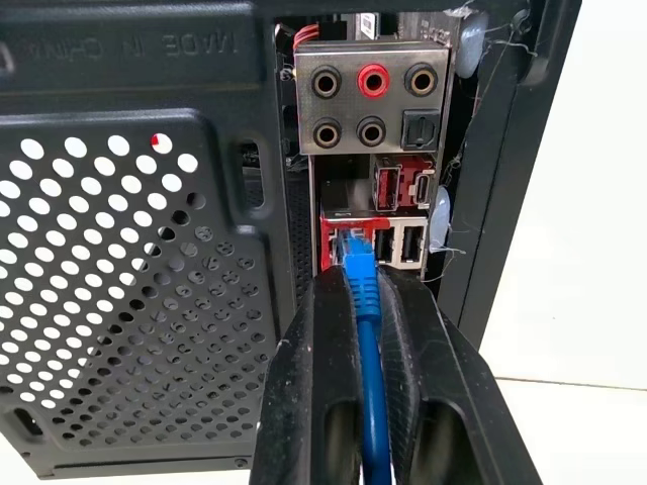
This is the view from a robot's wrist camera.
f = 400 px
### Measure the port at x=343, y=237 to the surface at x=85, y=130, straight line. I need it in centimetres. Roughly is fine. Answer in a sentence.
The distance of the port at x=343, y=237 from the surface at x=85, y=130 is about 7 centimetres.

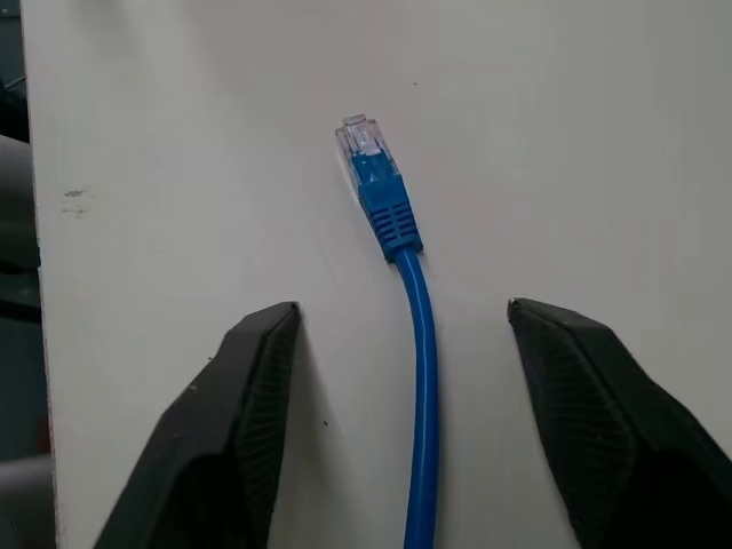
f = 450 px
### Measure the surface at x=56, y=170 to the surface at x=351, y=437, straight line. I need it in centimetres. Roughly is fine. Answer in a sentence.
The distance of the surface at x=56, y=170 from the surface at x=351, y=437 is about 11 centimetres.

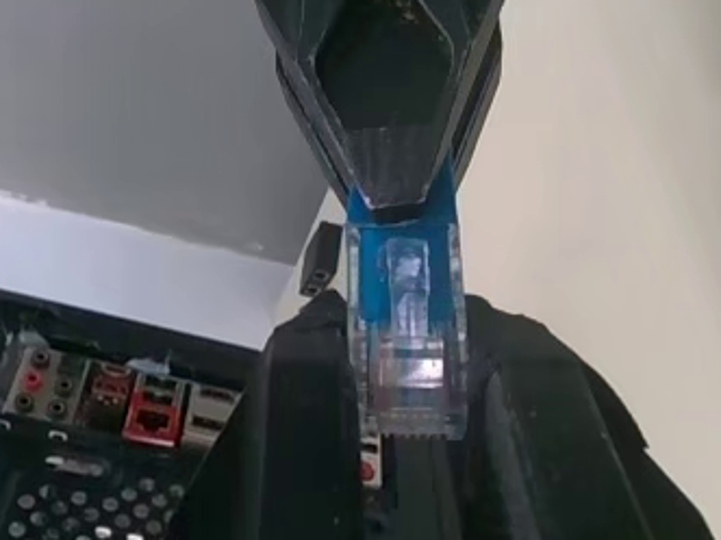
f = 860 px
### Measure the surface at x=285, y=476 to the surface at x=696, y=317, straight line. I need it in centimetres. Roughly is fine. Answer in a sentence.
The distance of the surface at x=285, y=476 from the surface at x=696, y=317 is about 16 centimetres.

